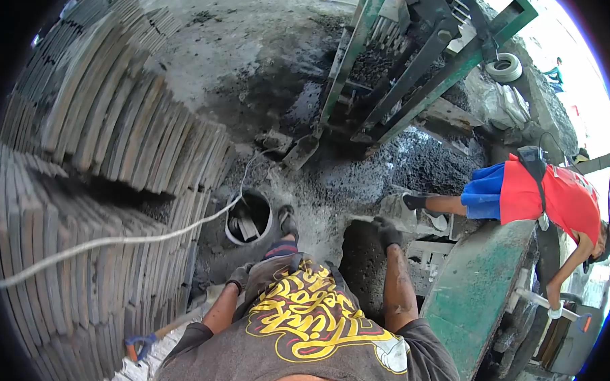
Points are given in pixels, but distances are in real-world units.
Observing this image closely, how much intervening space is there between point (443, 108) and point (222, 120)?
5.022 ft

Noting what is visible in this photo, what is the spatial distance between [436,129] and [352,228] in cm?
115.7

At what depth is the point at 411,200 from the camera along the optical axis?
3.813 ft

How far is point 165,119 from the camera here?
19.48 inches

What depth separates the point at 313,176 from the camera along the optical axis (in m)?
1.53

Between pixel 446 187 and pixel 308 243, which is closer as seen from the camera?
pixel 308 243

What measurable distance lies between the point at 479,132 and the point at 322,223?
2.38 m

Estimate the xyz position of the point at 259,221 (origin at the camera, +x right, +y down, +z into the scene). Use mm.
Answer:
(-262, 175, 1168)

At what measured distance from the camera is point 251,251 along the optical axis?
1.30 metres

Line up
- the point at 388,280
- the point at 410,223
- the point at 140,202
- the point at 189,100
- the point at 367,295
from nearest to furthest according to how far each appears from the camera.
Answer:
the point at 388,280 < the point at 140,202 < the point at 410,223 < the point at 189,100 < the point at 367,295

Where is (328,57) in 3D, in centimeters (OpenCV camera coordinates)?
(23.5, -139.1, 182.6)

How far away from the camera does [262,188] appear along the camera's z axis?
4.554 feet

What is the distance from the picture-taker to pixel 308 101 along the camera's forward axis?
1659 millimetres

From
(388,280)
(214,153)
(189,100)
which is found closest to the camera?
(388,280)

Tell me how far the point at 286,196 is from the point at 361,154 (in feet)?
2.19

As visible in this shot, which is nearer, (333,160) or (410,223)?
(410,223)

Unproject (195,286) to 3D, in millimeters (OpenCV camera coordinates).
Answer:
(-772, 661, 1197)

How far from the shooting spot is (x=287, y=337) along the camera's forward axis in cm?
21.4

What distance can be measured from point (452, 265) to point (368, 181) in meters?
0.88

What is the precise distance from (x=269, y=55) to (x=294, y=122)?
827 millimetres

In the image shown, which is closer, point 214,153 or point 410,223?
point 214,153

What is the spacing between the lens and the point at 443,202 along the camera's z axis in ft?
3.14

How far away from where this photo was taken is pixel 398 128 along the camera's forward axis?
3.494 feet
